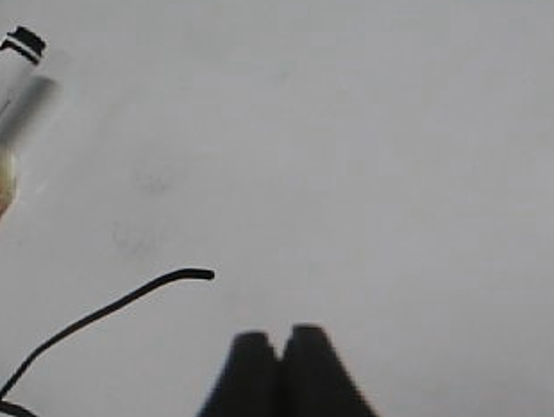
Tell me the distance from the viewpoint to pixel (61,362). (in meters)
Roughly 0.292 m
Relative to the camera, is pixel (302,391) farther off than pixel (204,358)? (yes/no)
No
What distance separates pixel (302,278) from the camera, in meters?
Roughly 0.270 m
